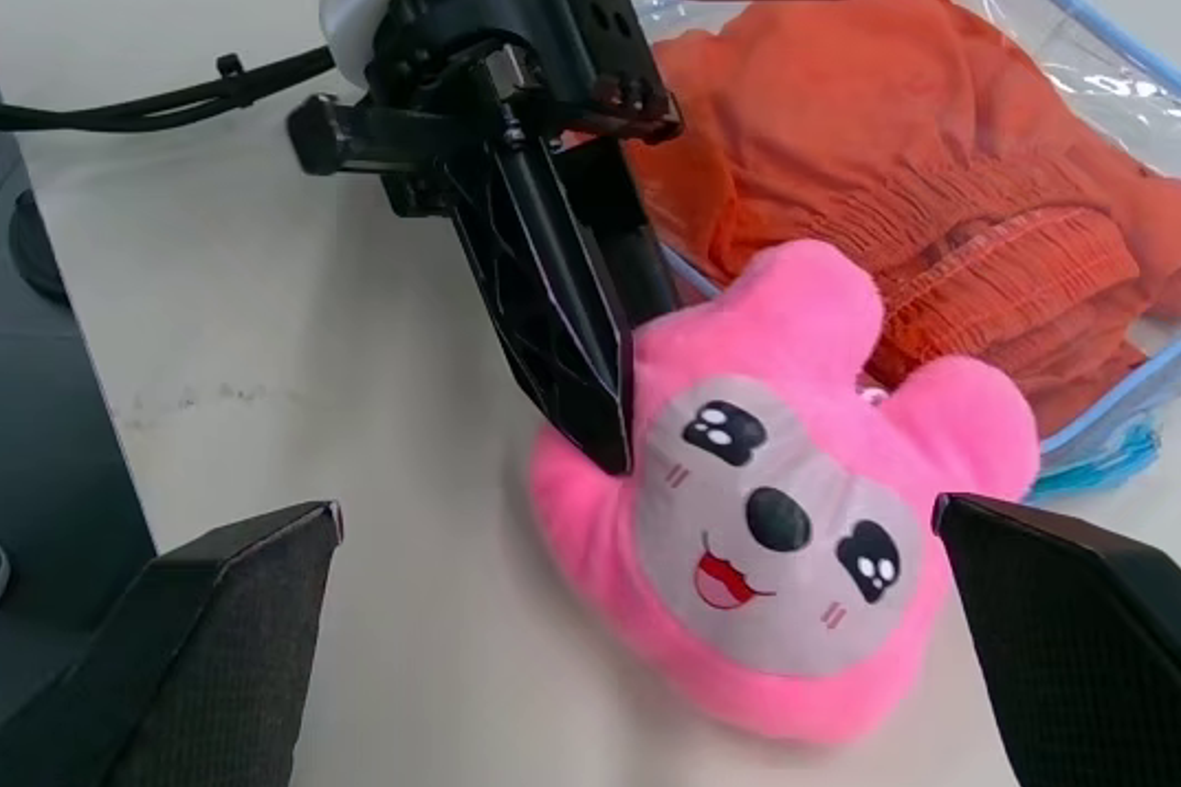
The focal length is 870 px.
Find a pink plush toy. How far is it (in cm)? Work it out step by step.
Location: (766, 561)
Edge pixels: (635, 379), (938, 605)
Size in pixels = sqrt((938 - 635)^2 + (605 - 379)^2) = 378 px
Real size: about 7.6 cm
Depth = focal length * real size / size in pixels = 870 * 7.6 / 378 = 17.5 cm
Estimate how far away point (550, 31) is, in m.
0.167
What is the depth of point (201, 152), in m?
0.310
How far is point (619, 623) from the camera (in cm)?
18.3
